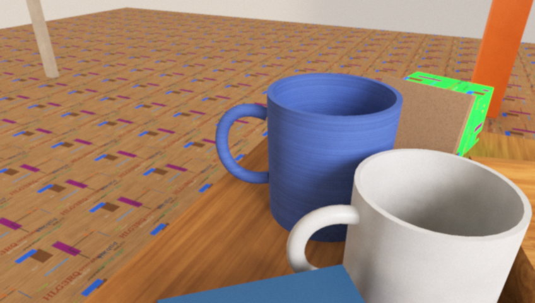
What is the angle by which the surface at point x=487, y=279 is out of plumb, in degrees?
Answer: 0 degrees
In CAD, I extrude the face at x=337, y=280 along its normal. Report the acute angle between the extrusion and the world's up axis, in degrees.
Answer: 0 degrees
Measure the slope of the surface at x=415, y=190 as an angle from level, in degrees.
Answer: 90 degrees
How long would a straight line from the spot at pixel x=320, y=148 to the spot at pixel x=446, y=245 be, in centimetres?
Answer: 10cm
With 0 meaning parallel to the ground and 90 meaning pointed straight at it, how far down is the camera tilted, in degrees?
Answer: 28 degrees
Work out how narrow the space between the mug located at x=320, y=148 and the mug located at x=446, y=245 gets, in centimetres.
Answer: 1cm
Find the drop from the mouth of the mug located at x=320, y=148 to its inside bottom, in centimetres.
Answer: 9cm
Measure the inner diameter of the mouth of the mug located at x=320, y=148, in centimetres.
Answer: 9cm
